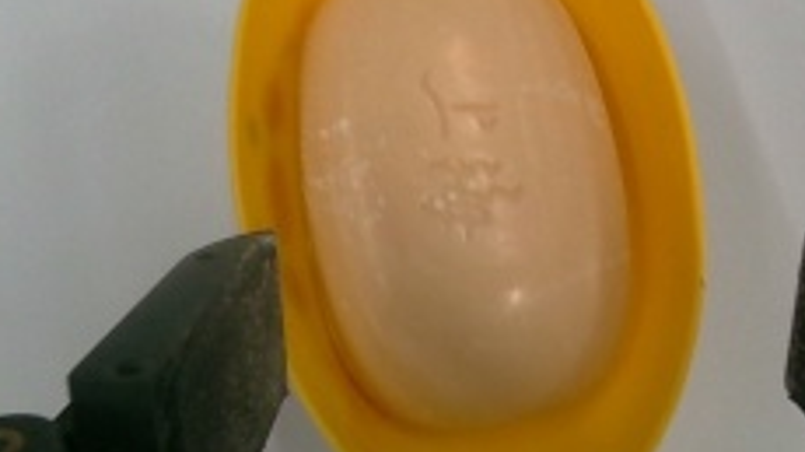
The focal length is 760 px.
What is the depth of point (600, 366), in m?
0.13
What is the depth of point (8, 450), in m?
0.06
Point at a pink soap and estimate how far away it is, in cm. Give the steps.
Pixel: (467, 180)
Edge pixels: (306, 236), (615, 147)
Apparent size = √((615 - 306)² + (236 - 147)²) = 322 px
Real size ≈ 5.6 cm
Distance = focal length · real size / apparent size = 760 · 5.6 / 322 = 13.2 cm
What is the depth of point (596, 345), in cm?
13.0
